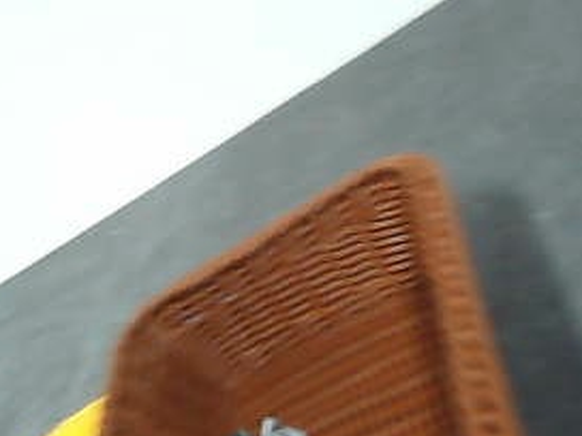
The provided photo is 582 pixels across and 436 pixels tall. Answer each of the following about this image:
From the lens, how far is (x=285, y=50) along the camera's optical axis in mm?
765

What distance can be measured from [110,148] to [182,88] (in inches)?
3.28

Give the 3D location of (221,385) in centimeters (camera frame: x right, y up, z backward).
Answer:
(-3.6, -8.7, -49.6)

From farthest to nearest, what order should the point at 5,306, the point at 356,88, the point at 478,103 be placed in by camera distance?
the point at 5,306 → the point at 356,88 → the point at 478,103

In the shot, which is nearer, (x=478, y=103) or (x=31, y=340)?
(x=478, y=103)

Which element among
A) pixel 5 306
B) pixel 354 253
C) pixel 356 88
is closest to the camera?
pixel 354 253

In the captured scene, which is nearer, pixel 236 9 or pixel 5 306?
pixel 236 9

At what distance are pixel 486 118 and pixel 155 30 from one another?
29.8 centimetres

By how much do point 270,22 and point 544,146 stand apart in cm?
30.4

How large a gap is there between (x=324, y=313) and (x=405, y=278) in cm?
4.6

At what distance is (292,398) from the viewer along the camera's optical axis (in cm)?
45.7

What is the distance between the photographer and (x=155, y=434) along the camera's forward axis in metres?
0.448

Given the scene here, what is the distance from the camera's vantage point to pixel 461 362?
323 mm

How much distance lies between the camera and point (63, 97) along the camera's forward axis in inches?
30.84

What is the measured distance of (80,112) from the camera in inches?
31.11

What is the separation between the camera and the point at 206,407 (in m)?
0.481

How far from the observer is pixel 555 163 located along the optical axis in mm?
499

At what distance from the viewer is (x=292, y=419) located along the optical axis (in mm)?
444

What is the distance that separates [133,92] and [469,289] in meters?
0.487

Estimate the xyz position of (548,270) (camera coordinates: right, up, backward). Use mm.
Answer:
(117, -24, -438)

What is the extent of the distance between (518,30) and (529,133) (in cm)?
12.7

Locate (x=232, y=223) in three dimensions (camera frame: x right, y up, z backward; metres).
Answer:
(-0.041, -0.004, -0.677)

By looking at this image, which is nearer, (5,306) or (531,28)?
(531,28)
